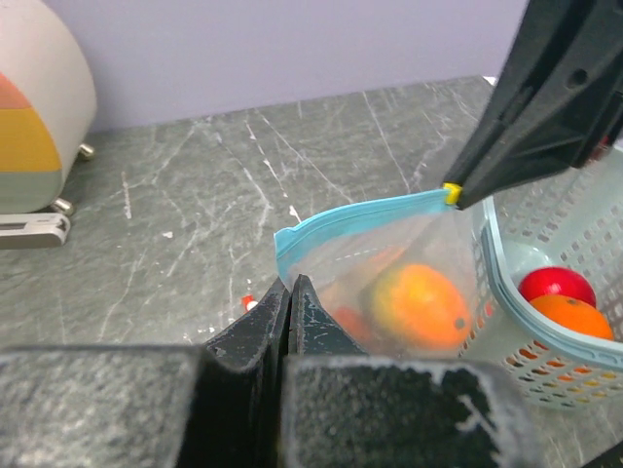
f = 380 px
**What's the camera depth reading for the yellow slider at pixel (x=452, y=193) in inches? A rough figure will do.**
8 in

**Say whether the spot at pixel (x=523, y=251) sits closer to the lens than the spot at pixel (x=604, y=64) does. (yes/no)**
no

**how much farther is the spot at pixel (x=45, y=228) compared to the spot at pixel (x=604, y=88)
Give it in inches. A rough figure will do.**
11 in

**Camera-to-spot at pixel (x=468, y=29) range in inches? A rough figure will do.**
32 in

**Range to the spot at pixel (x=365, y=124) in inches? A rough figure will do.**
29 in

